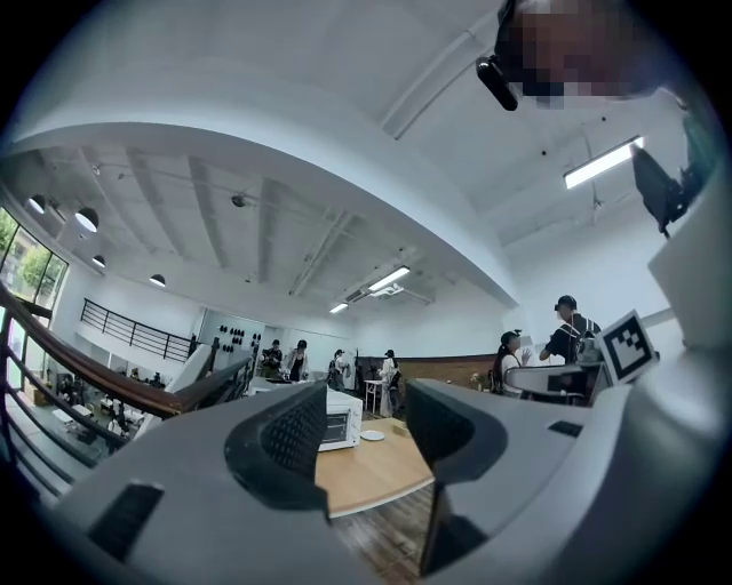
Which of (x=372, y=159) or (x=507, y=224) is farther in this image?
(x=507, y=224)

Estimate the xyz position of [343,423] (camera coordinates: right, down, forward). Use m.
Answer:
(-0.106, 0.668, 0.786)

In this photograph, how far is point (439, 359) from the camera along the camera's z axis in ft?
12.584

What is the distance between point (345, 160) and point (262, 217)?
2827 mm

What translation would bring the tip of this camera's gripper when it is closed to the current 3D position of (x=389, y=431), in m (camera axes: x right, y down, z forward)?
(0.174, 0.911, 0.933)

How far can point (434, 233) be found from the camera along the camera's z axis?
1238mm

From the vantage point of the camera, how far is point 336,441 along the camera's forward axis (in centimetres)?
74.7

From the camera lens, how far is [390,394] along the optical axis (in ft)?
12.930

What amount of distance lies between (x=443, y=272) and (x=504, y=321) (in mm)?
1829

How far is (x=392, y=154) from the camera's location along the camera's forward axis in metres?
1.337

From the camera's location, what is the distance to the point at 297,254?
13.976 ft

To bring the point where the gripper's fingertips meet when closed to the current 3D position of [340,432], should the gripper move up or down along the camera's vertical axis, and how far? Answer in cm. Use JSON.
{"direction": "down", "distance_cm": 66.1}

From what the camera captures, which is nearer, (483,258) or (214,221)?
(483,258)

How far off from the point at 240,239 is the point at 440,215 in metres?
4.667

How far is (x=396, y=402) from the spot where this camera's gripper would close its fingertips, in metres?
4.635

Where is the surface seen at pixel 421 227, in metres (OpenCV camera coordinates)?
(0.427, -0.512, 1.196)

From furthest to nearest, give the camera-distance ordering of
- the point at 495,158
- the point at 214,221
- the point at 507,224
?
the point at 214,221 > the point at 507,224 > the point at 495,158

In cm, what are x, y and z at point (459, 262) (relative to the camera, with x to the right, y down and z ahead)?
(92.3, -33.5, 153.3)

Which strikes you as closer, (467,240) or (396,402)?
(467,240)

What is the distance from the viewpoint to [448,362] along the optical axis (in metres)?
3.602

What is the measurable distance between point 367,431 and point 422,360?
362.3 centimetres

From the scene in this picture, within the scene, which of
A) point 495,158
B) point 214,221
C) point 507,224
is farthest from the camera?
point 214,221

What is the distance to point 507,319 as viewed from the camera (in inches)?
99.79

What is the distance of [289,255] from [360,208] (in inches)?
152.04

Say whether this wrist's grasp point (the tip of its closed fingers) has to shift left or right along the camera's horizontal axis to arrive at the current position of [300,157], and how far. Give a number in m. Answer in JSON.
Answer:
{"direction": "left", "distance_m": 0.358}

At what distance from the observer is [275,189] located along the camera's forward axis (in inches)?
97.42

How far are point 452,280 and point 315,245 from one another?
333.4 centimetres
